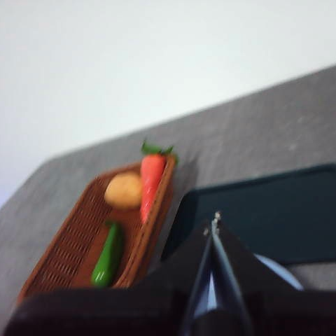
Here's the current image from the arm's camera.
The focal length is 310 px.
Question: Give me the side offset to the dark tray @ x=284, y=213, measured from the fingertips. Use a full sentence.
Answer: For the fingers to line up with the dark tray @ x=284, y=213, the hand should shift 9.7 cm to the right.

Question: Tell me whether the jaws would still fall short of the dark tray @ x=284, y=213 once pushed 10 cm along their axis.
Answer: Yes

